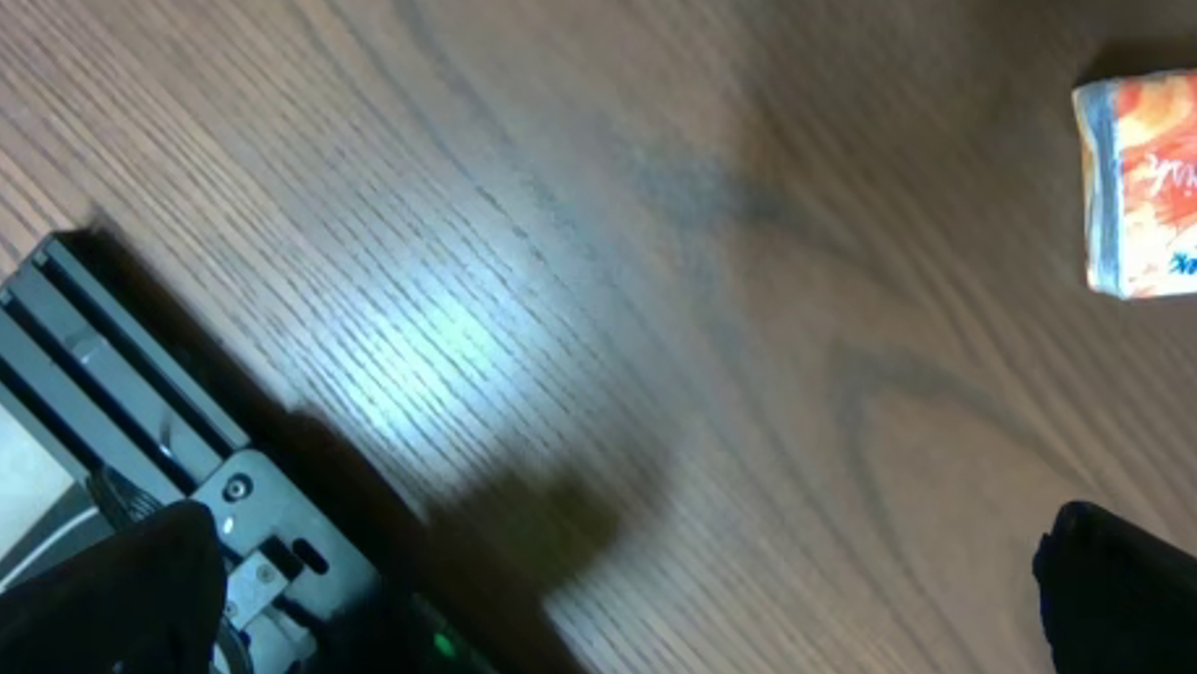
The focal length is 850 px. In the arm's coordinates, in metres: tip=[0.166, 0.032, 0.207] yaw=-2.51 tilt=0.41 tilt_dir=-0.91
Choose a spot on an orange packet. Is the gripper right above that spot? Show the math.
Orange packet: pixel (1172, 124)
Spot straight below the gripper: (628, 315)
Offset right in the image: about 0.173 m
Offset up in the image: about 0.069 m
Image right, in the arm's axes = (cos(yaw), sin(yaw)) = (cos(-2.51), sin(-2.51)) = (-0.807, -0.590)
Image up, in the arm's axes = (-sin(yaw), cos(yaw)) = (0.590, -0.807)
Move = offset right * image right + offset up * image up = 0.173 * (-0.807, -0.590) + 0.069 * (0.590, -0.807) = (-0.099, -0.158) m
Target = tip + move = (0.166, 0.032) + (-0.099, -0.158) = (0.067, -0.126) m
Distance to move = sqrt((-0.099)^2 + (-0.158)^2) = 0.186 m
Lined up (within 0.02 m)? 0.186 >= 0.02, so no
